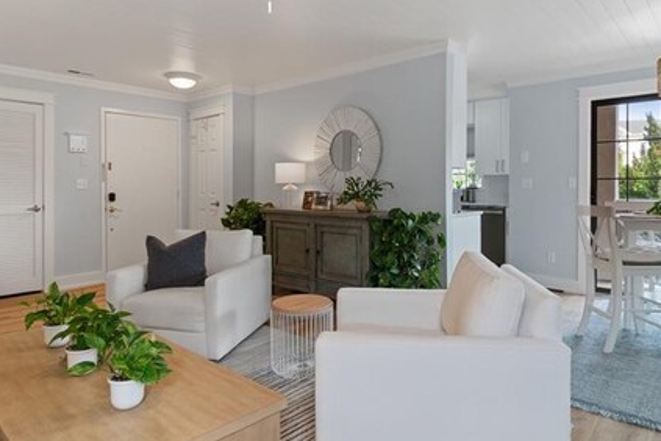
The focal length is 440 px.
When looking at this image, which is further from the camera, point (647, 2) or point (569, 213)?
point (569, 213)

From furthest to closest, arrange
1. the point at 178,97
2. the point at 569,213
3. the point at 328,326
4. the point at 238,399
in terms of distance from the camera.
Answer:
the point at 178,97 → the point at 569,213 → the point at 328,326 → the point at 238,399

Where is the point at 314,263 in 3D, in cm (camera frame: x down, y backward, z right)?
(38, -411, -14)

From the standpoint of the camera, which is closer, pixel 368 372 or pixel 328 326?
pixel 368 372

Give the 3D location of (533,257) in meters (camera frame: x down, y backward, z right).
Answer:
(0.39, -4.79, 2.21)

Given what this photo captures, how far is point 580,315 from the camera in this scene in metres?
3.75

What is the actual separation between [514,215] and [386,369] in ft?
12.5

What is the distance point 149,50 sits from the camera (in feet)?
12.7

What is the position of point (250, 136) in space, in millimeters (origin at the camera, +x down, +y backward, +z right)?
(-1036, -5393, -971)

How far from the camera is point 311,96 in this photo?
15.5ft

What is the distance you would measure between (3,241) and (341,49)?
3822 mm

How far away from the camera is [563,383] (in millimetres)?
1530

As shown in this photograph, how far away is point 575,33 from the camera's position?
3.40 metres

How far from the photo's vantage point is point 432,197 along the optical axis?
384 cm

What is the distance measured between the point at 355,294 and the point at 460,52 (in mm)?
2562

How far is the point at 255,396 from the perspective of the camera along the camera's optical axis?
5.30ft

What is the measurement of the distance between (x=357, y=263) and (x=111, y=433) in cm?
257

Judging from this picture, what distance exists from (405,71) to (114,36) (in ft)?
8.04

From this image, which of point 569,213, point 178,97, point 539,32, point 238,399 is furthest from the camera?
point 178,97

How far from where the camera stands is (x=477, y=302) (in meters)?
1.67

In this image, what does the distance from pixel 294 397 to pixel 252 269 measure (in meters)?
1.05

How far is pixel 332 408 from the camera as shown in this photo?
1.68 m
